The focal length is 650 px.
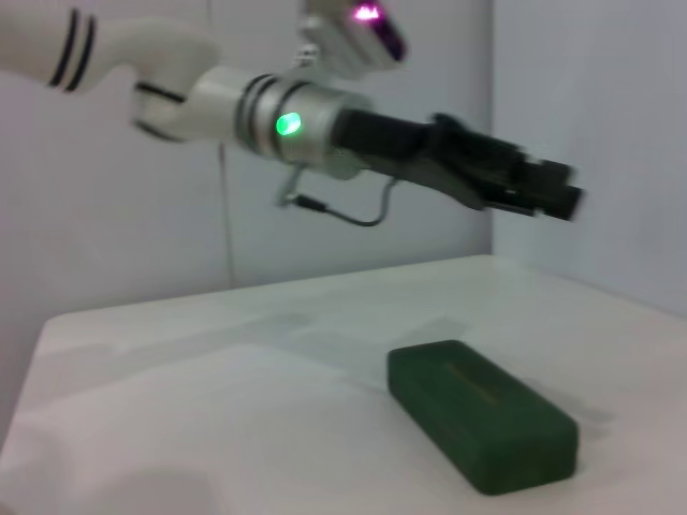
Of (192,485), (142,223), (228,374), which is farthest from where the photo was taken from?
(142,223)

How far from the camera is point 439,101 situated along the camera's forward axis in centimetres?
88.5

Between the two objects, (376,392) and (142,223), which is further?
(142,223)

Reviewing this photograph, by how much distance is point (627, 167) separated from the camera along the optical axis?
0.70 metres

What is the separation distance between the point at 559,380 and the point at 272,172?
0.44 m

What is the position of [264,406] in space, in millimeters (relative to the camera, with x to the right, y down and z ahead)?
(-64, 110, 488)

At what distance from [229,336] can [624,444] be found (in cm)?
36.3

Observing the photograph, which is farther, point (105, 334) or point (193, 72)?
point (105, 334)

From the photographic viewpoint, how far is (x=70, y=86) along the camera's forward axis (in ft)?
1.37

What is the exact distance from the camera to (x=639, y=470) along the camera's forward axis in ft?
1.29

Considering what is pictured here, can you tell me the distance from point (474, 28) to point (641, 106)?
0.29 m

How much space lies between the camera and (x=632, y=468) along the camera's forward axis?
0.40 m

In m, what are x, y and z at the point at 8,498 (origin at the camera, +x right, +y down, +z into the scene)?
(-0.199, 0.139, 0.380)

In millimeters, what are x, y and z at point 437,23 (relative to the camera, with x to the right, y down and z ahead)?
(114, -310, 857)

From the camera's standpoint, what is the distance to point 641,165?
0.68 m

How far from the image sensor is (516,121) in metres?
0.85

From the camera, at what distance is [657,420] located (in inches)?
17.95

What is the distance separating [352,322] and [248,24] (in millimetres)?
369

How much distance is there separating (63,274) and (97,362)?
0.19 m

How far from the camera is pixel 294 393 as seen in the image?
0.51m

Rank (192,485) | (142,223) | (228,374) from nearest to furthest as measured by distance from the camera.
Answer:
(192,485)
(228,374)
(142,223)

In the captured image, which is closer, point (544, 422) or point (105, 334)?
point (544, 422)

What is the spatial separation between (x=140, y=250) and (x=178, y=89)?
1.145 ft
